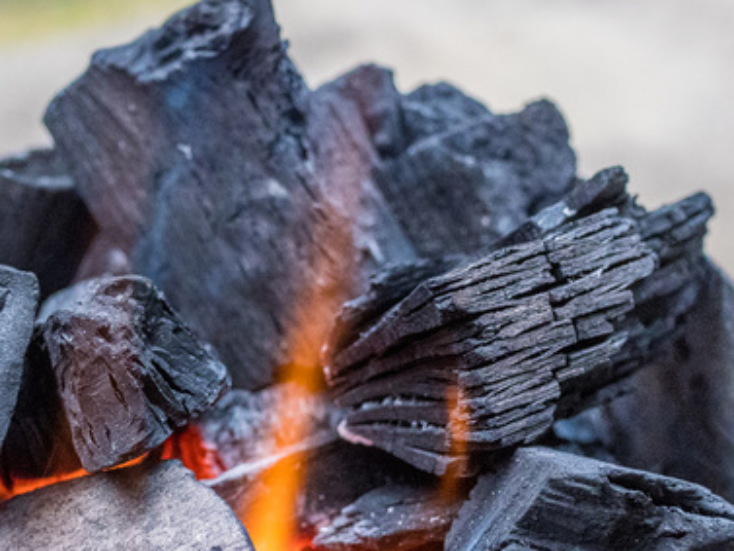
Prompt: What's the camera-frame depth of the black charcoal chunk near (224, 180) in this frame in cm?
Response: 31.6 cm

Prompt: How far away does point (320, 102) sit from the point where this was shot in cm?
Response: 32.7 cm

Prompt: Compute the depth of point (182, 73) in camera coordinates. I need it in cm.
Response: 31.4 cm

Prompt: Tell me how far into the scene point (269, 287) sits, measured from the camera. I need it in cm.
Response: 31.3 cm

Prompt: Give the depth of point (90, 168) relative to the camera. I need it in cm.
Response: 32.4 cm

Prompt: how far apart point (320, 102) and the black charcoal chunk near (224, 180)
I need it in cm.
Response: 2.4 cm

